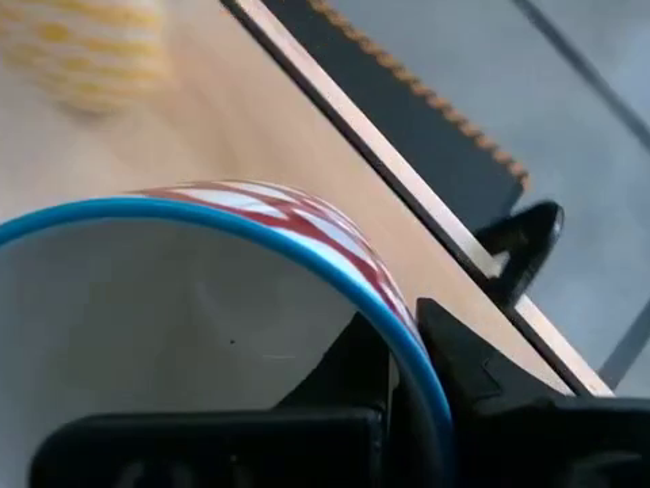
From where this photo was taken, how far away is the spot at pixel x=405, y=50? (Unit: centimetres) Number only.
133.6
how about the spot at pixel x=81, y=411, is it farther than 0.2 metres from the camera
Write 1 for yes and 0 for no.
0
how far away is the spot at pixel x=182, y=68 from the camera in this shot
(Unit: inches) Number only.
9.7
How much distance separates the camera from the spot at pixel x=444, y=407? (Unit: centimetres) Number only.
6.7
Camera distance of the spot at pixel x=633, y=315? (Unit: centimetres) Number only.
125.3
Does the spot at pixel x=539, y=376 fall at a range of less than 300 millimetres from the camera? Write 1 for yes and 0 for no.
1
